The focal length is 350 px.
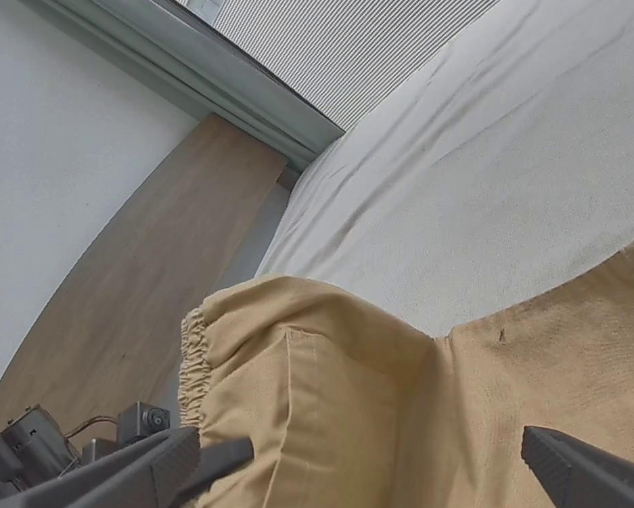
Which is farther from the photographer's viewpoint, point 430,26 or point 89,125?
point 89,125

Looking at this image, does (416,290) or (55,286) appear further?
(55,286)

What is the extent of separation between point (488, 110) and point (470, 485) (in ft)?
1.629

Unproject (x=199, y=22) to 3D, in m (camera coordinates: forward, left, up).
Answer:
(1.238, 0.494, 0.924)

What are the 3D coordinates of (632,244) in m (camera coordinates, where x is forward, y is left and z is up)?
(0.167, -0.197, 0.006)

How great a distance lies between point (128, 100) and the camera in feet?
4.271

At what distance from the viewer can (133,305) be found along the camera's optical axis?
0.957m

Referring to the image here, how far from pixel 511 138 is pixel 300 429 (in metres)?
0.413

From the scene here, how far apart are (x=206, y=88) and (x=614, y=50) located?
4.370 feet

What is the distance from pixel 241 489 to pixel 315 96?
54.90 inches

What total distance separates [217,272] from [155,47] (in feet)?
2.954

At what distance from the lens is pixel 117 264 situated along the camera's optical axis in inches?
38.54

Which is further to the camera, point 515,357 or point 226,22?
point 226,22

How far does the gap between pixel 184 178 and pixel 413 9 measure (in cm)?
97.9

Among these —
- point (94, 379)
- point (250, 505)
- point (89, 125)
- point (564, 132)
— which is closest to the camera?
point (250, 505)

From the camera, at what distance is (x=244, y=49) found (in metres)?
1.277

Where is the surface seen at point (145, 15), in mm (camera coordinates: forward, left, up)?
(1099, 662, 878)

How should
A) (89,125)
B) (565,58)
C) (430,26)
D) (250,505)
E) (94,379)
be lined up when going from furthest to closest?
(89,125)
(430,26)
(94,379)
(565,58)
(250,505)

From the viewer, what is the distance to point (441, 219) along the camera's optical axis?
42.5 cm

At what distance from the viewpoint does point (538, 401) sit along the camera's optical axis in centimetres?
20.1

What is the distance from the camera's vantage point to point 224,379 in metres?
0.190

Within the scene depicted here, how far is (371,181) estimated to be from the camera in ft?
2.369

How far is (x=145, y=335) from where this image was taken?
36.91 inches
